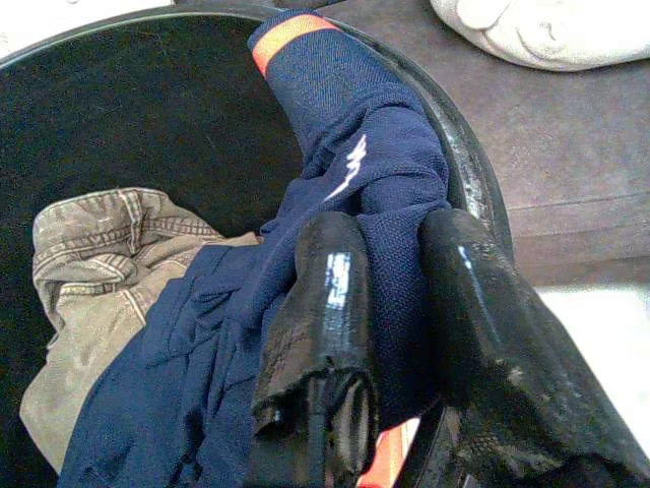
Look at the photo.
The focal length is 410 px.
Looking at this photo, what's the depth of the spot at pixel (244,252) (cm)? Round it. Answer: 26cm
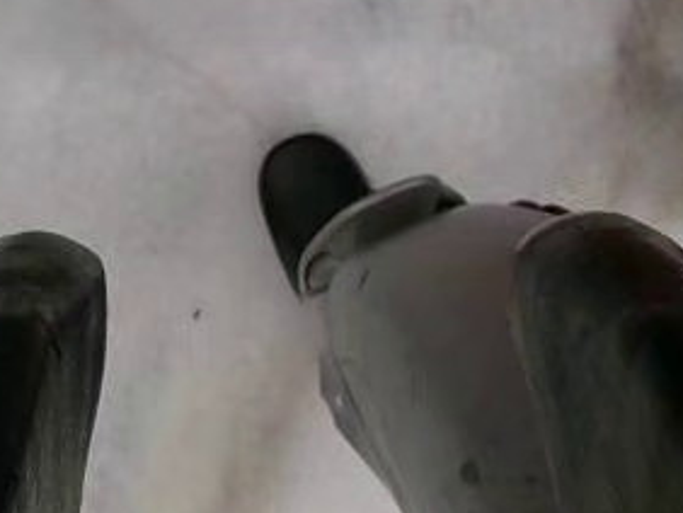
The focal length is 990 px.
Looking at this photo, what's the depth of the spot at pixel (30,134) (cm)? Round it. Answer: 61cm
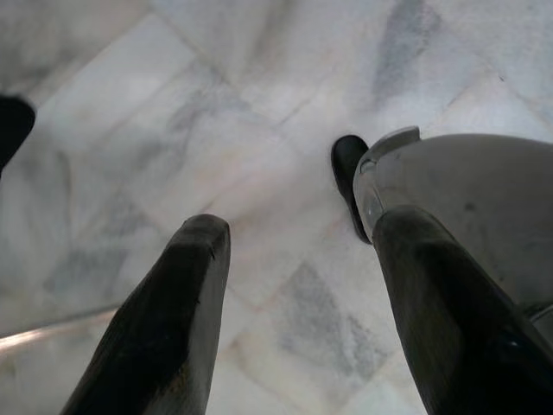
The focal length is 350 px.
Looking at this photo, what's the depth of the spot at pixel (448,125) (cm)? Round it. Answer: 60cm
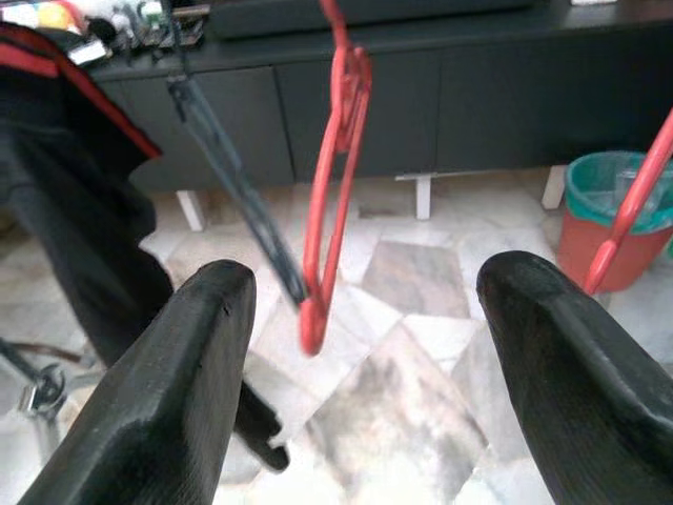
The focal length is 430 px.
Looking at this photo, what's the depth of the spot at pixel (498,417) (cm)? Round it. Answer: 85cm
